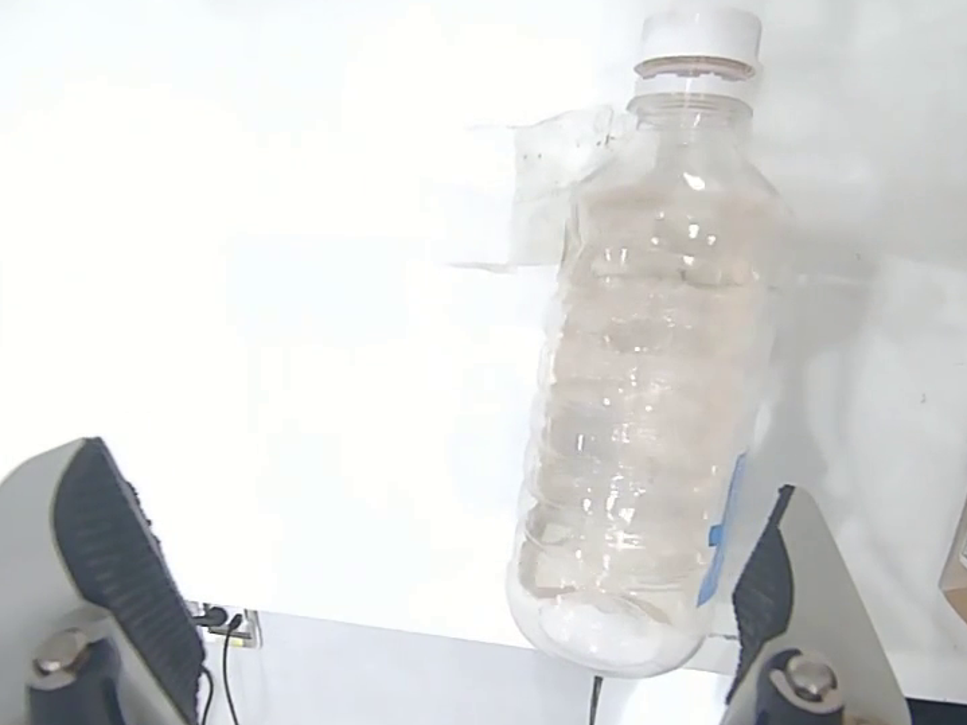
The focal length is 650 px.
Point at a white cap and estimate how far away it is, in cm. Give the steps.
Position in the image: (691, 47)
Endpoints: (640, 49), (757, 52)
Apparent size = √((757 − 640)² + (52 − 49)²) = 117 px
Real size ≈ 2.7 cm
Depth = focal length × real size / apparent size = 650 × 2.7 / 117 = 15.0 cm
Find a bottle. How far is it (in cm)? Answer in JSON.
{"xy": [667, 279], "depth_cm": 15.3}
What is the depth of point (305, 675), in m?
1.114
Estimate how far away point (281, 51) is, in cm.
21.4
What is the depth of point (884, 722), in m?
0.083
